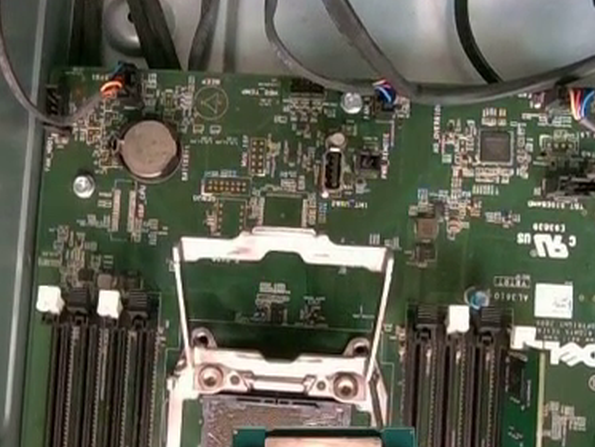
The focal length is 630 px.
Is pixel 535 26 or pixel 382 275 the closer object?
pixel 382 275

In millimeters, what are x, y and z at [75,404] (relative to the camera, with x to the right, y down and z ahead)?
(-78, 64, 219)

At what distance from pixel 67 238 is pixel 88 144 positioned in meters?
0.04

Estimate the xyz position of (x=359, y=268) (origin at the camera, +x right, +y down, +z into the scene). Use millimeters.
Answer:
(22, 16, 224)

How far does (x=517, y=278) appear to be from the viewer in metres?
0.22

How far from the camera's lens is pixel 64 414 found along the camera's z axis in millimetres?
217

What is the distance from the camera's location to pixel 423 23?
0.797 ft

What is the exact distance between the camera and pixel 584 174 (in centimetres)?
22.6

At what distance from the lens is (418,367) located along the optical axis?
0.711 ft

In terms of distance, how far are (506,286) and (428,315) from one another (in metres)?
0.03

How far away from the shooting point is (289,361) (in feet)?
0.70

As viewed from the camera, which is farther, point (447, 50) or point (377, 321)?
point (447, 50)

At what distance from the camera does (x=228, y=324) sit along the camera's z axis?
0.22 meters

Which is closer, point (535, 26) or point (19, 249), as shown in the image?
point (19, 249)

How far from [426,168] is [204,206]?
0.263ft

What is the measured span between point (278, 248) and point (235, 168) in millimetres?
33

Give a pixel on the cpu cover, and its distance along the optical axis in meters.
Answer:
(278, 251), 0.227 meters

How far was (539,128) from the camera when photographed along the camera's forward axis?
0.23 m
